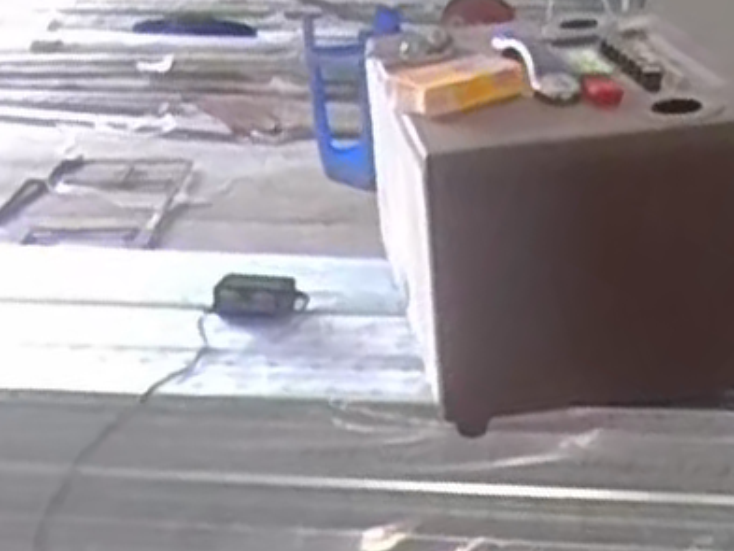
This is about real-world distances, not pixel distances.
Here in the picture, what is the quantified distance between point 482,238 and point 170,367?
0.285 meters

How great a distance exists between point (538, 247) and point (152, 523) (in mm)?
371

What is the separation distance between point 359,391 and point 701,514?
0.895 feet

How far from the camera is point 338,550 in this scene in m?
1.105

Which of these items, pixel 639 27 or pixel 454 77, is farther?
pixel 639 27

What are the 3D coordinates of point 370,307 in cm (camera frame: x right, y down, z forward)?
(0.3, 2.8, 123.2)

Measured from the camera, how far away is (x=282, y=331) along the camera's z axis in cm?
116.8

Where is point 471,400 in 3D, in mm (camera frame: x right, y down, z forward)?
(79, 94, 1065)

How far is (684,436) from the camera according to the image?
1.044 meters

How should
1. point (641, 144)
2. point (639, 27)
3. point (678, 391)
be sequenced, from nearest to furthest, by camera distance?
point (641, 144) → point (678, 391) → point (639, 27)

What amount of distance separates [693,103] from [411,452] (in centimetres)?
33.0

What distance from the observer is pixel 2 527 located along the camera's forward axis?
45.23 inches

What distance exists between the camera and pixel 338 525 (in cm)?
110.2

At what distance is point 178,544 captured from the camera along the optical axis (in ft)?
3.634

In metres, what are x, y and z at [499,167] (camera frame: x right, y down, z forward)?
(0.093, -0.076, 0.988)

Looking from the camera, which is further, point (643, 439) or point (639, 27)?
point (639, 27)

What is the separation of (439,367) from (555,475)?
0.120 meters

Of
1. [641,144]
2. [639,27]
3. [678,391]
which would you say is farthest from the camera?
[639,27]

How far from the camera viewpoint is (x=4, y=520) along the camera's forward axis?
1146 mm

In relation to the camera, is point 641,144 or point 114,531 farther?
point 114,531

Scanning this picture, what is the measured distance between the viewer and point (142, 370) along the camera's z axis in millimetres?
1125

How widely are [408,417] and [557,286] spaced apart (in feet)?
0.484

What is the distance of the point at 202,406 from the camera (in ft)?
3.530
